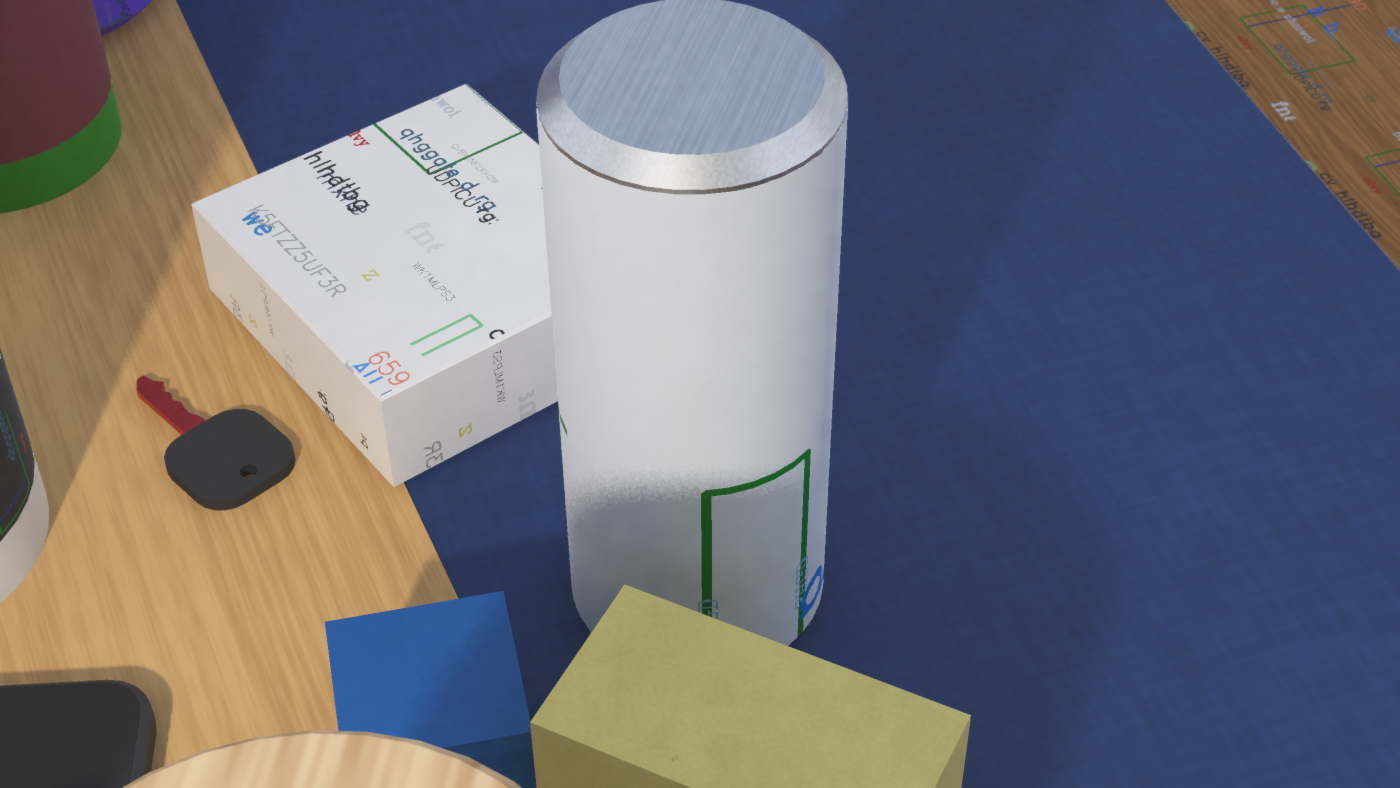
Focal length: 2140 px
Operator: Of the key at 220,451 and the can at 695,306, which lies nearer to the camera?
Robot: The can.
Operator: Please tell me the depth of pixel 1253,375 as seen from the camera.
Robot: 50.2 centimeters.
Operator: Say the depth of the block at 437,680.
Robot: 39.4 centimeters.
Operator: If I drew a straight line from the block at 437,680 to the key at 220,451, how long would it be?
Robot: 11.2 centimeters.
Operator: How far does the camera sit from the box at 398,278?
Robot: 48.5 centimeters.
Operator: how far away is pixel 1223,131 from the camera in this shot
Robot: 56.9 centimeters.
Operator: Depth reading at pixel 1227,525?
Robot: 46.7 centimeters.
